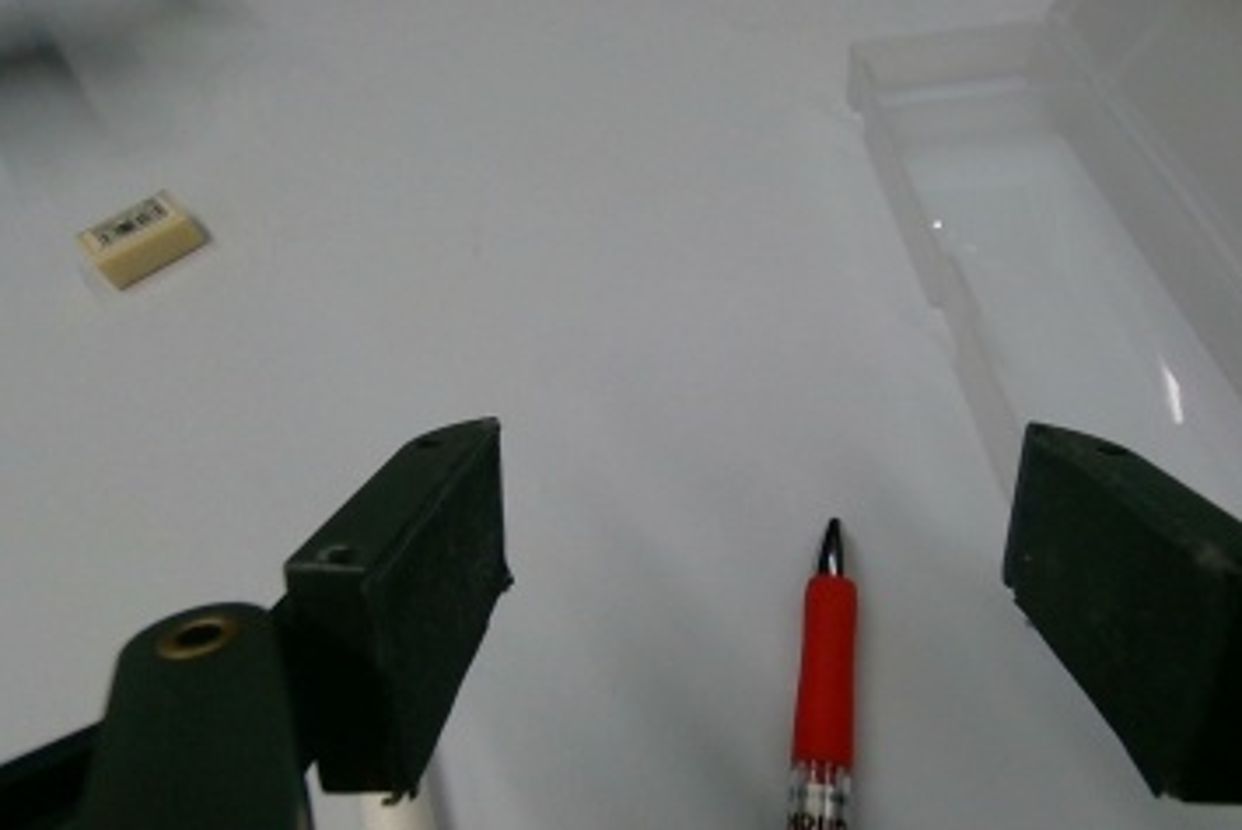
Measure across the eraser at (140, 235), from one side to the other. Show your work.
Actual span ~ 2.4 cm
Opposite edges: (126, 210), (159, 268)
Apparent span = sqrt((159 - 126)**2 + (268 - 210)**2) = 67 px
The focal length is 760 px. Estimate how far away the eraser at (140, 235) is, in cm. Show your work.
Depth = focal length * actual span / apparent span = 760 * 2.4 / 67 = 27.2 cm
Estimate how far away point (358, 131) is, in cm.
30.6
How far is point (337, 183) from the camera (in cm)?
28.5
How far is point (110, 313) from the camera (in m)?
0.25
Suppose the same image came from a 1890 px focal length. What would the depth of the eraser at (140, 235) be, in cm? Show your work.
Depth = focal length * actual span / apparent span = 1890 * 2.4 / 67 = 67.7 cm
